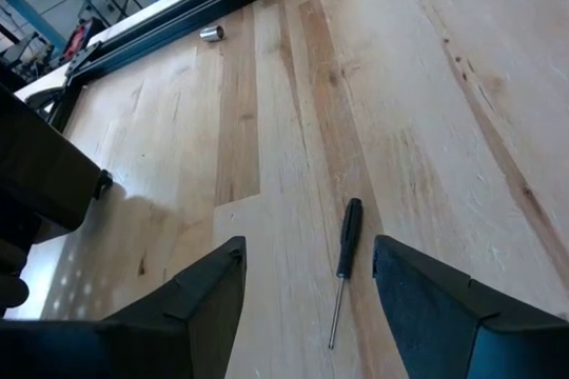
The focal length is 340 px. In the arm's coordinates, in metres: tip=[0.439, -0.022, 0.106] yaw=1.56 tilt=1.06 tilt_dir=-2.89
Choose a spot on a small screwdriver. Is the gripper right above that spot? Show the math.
Small screwdriver: pixel (342, 262)
Going straight down, the gripper lands at: (384, 334)
Offset right in the image ~ -0.017 m
Offset up in the image ~ 0.045 m
Image right, in the arm's axes = (cos(yaw), sin(yaw)) = (cos(1.56), sin(1.56)) = (0.011, 1.000)
Image up, in the arm's axes = (-sin(yaw), cos(yaw)) = (-1.000, 0.011)
Move = offset right * image right + offset up * image up = -0.017 * (0.011, 1.000) + 0.045 * (-1.000, 0.011) = (-0.045, -0.017) m
New position = tip + move = (0.439, -0.022) + (-0.045, -0.017) = (0.394, -0.039) m
Length of the move = sqrt((-0.045)**2 + (-0.017)**2) = 0.048 m
Lined up (within 0.02 m)? 0.048 >= 0.02, so no
